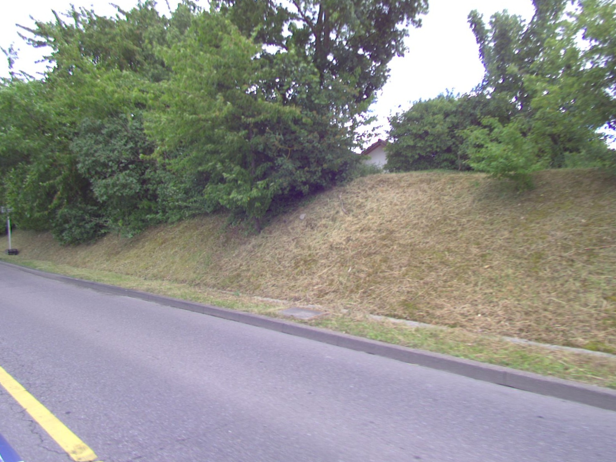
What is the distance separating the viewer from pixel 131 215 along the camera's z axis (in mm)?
16885

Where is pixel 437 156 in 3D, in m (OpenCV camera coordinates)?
(3.61, -2.03, 11.40)

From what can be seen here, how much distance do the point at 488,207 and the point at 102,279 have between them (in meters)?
9.46

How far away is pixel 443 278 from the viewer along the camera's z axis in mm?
6757

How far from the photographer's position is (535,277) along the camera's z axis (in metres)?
6.01

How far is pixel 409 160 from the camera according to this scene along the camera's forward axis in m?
11.4

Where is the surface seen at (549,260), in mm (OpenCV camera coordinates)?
(3689, 433, 6257)

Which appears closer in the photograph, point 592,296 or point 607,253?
point 592,296

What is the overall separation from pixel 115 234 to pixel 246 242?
8369 mm

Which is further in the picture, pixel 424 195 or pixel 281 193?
pixel 281 193

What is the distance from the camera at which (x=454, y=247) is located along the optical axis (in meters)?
7.32

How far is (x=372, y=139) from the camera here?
10815 mm

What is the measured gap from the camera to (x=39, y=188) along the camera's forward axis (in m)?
15.7

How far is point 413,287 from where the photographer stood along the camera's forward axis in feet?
22.5

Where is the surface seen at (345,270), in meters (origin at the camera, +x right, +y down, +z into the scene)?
(0.74, 0.75, 8.05)

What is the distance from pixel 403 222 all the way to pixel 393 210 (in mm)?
589

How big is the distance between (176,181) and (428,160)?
8429mm

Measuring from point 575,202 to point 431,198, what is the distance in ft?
9.02

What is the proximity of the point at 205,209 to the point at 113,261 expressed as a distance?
12.7 ft

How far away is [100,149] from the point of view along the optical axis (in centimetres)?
1418

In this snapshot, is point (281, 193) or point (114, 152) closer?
point (281, 193)

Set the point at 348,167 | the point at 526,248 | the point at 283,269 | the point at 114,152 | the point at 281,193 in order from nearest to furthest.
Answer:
the point at 526,248 < the point at 283,269 < the point at 281,193 < the point at 348,167 < the point at 114,152

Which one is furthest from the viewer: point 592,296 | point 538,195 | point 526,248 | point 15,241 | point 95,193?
point 15,241
